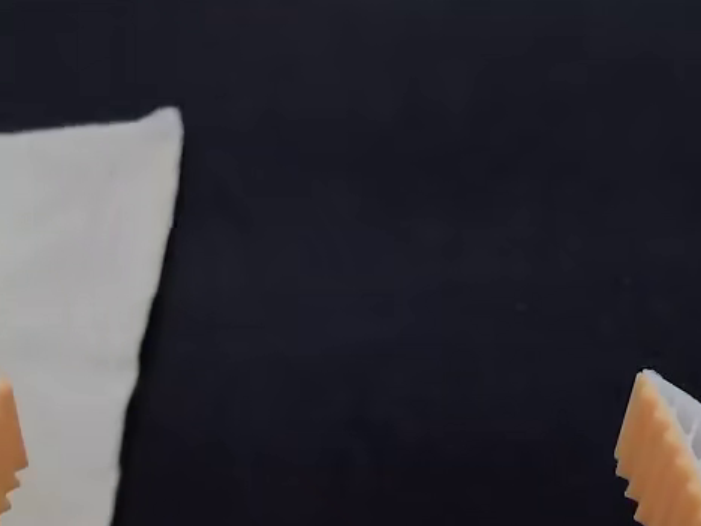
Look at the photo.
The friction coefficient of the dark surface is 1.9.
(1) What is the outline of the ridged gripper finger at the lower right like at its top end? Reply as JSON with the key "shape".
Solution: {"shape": "pointed"}
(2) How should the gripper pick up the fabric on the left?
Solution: Pinch an edge or corner gently.
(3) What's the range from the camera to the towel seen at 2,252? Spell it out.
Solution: Thirty-three centimetres.
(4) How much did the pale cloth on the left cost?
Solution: The photo can't tell me what the cloth cost.
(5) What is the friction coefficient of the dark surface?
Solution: It's 1.9.
